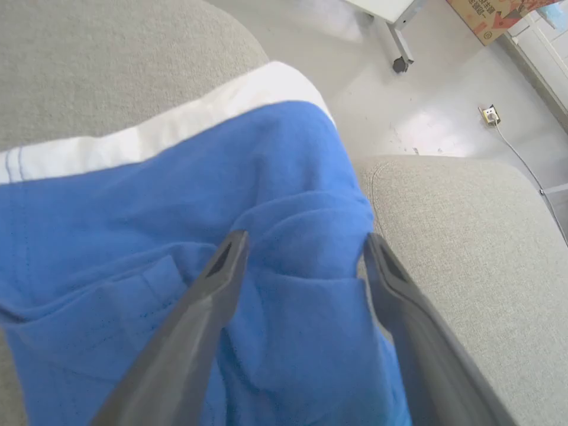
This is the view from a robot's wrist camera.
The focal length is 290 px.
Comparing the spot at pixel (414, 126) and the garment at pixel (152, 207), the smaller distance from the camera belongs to the garment at pixel (152, 207).
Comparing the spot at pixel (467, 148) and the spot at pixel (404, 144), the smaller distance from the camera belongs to the spot at pixel (404, 144).
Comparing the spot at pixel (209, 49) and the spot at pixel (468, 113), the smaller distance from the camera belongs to the spot at pixel (209, 49).
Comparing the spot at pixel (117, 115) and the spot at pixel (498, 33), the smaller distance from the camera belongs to the spot at pixel (117, 115).
